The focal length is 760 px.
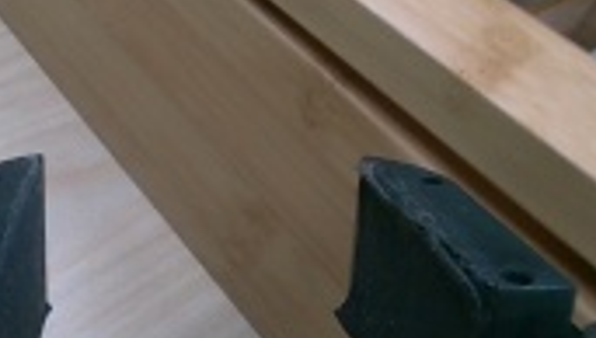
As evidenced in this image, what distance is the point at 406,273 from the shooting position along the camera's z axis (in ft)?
0.29

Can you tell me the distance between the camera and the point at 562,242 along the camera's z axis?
11.7 cm

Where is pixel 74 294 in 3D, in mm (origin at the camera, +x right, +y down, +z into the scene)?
(-54, 30, 176)

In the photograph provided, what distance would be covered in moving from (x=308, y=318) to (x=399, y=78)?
6.4 cm

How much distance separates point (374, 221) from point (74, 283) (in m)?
0.11

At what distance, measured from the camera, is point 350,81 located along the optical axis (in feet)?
0.44

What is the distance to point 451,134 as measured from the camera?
12.2 cm

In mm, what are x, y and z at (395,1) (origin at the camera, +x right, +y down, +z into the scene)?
(15, -27, 126)

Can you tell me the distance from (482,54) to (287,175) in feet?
0.15

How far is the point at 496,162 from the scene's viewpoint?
0.12 meters

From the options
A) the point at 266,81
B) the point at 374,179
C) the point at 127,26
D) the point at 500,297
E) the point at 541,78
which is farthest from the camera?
the point at 127,26

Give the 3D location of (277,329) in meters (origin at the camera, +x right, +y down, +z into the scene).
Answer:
(-0.005, 0.037, 0.177)

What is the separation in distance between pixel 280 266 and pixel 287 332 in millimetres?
18

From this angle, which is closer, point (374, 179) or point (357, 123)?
point (374, 179)

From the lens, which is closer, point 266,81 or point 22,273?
point 22,273

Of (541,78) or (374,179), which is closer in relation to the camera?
(374,179)

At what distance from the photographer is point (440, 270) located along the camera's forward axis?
0.267 feet

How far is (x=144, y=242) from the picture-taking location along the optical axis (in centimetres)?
19.2

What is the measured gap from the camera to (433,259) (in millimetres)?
82

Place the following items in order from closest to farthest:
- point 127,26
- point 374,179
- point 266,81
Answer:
1. point 374,179
2. point 266,81
3. point 127,26

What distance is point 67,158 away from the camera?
203mm
